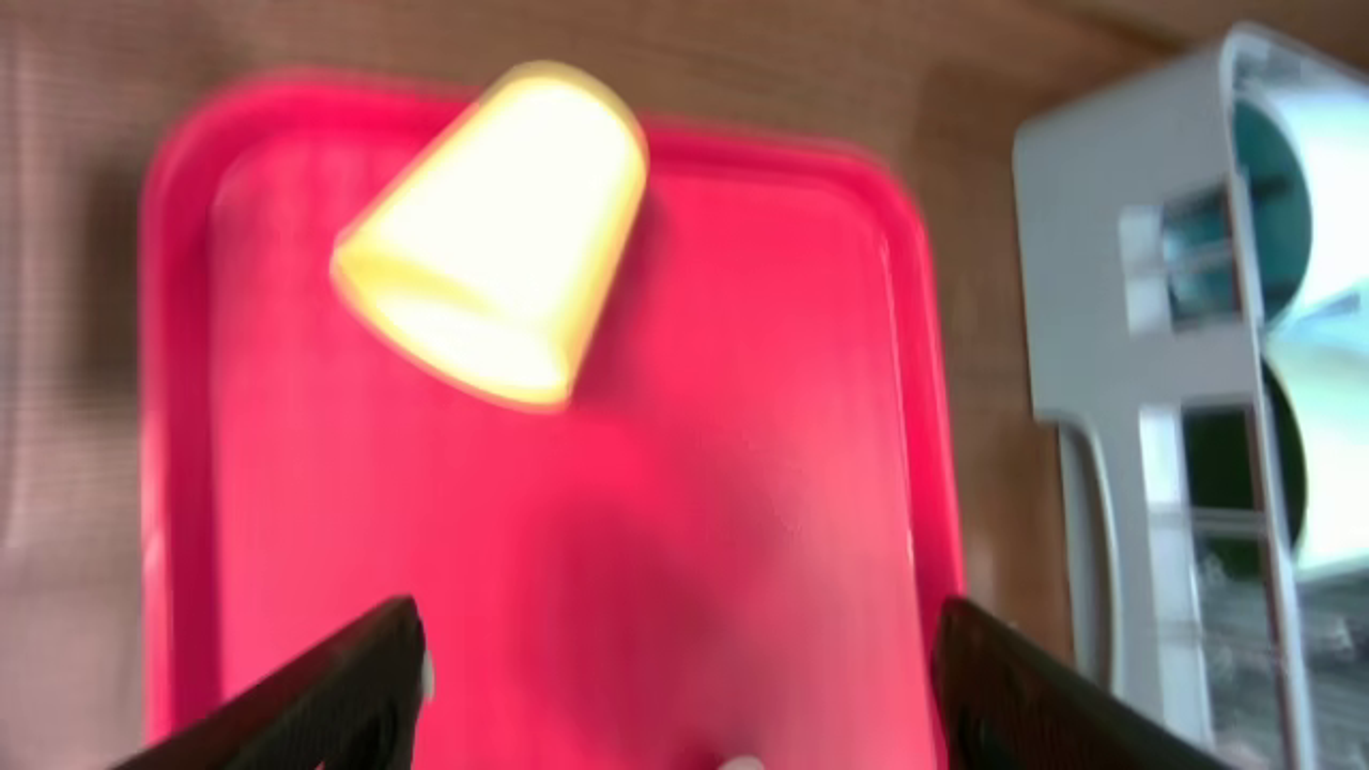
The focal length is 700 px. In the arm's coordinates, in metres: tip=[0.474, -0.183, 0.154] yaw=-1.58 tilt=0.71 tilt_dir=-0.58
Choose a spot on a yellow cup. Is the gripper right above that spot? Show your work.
Yellow cup: at (478, 255)
Where the gripper would land: (487, 536)
Offset right in the image ≈ -0.017 m
Offset up in the image ≈ 0.078 m
Image right, in the arm's axes = (cos(yaw), sin(yaw)) = (cos(-1.58), sin(-1.58)) = (-0.009, -1.000)
Image up, in the arm's axes = (-sin(yaw), cos(yaw)) = (1.000, -0.009)
Move = offset right * image right + offset up * image up = -0.017 * (-0.009, -1.000) + 0.078 * (1.000, -0.009) = (0.078, 0.016) m
New position = tip + move = (0.474, -0.183) + (0.078, 0.016) = (0.552, -0.167) m
Distance to move = sqrt(0.078^2 + 0.016^2) = 0.080 m
Lined up (within 0.02 m)? 0.080 >= 0.02, so no
